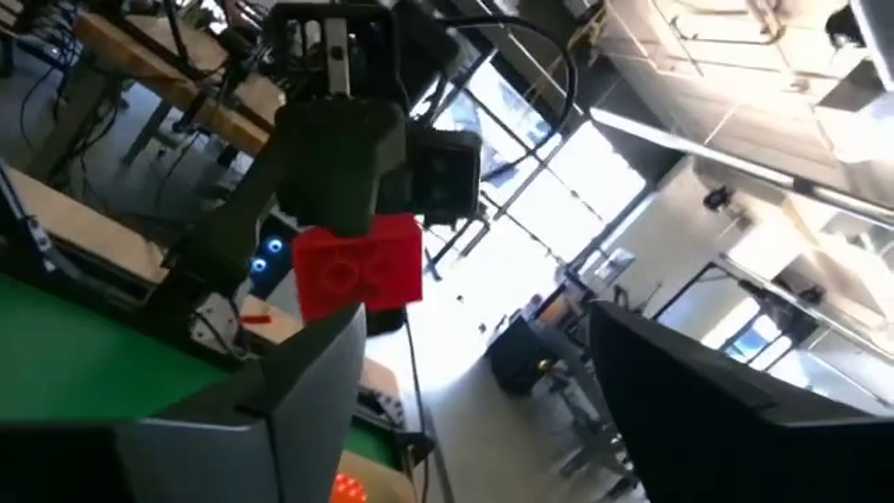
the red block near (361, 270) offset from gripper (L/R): 4 centimeters to the left.
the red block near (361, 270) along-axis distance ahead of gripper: 6 centimeters.
